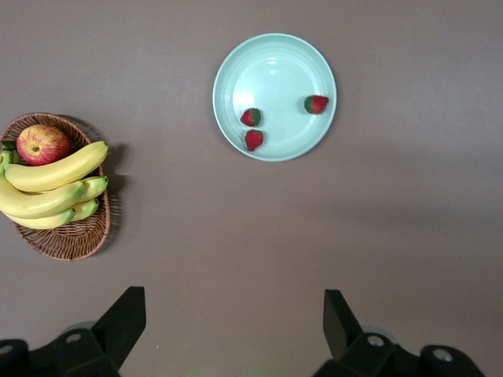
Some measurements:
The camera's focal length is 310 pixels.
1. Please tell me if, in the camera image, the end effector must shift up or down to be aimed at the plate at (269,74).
up
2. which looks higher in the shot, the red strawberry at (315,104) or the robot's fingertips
the red strawberry at (315,104)
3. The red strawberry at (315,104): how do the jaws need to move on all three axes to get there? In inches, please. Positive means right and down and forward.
[+4.2, -6.8, +12.9]
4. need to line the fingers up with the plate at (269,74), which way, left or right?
right
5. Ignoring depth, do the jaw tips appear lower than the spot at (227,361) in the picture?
no
